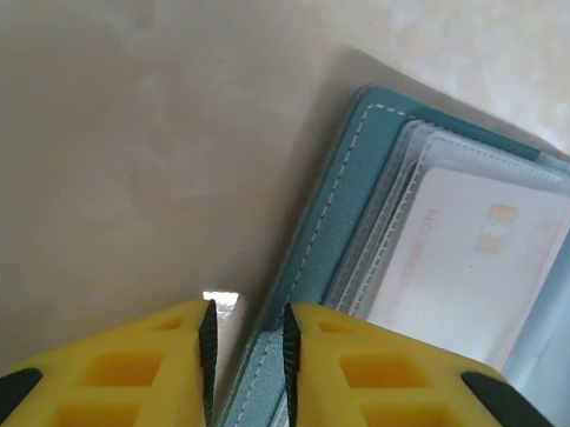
To aim the TCP right at the stitched teal cover at column 350, row 209, is that up or down in the image?
A) up B) down
=> A
To aim the TCP right at the gold chip at column 502, row 214, is that up or down in the image?
A) down B) up
=> B
Going 0.049m along the direction the fingers point: short of the gold chip at column 502, row 214 still?
A) No B) Yes
=> A
How far ahead, along the approach direction, is the stitched teal cover at column 350, row 209 from the gripper fingers?
=> 0.010m.
What left-right shift would put the TCP in line with the stitched teal cover at column 350, row 209?
=> Right 0.020m.
lateral delta fingertips to the gold chip at column 502, row 214
A) left 0.058m B) right 0.058m
=> B
